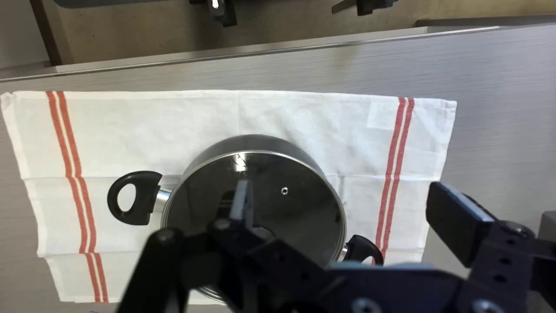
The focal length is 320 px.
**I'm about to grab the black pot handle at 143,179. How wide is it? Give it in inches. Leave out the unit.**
2.2

